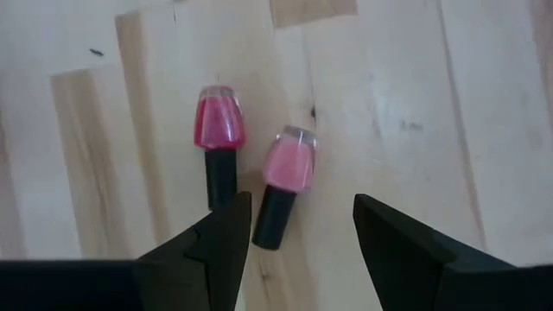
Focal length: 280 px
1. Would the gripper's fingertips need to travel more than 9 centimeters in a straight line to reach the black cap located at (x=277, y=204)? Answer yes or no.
no
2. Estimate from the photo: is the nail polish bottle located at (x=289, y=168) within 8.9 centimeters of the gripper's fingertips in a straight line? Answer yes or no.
yes
